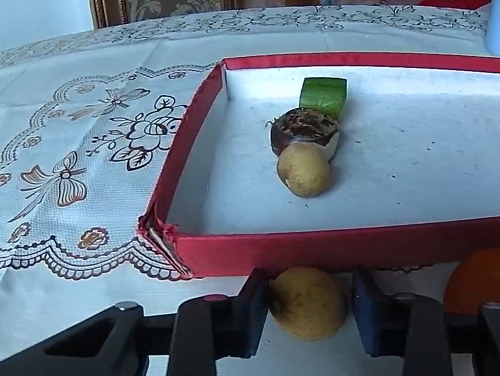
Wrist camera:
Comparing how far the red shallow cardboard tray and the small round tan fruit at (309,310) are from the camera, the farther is the red shallow cardboard tray.
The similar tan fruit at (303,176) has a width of 26 mm.
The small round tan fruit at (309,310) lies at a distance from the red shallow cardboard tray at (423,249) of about 60 mm.
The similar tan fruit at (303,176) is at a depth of 206 mm.
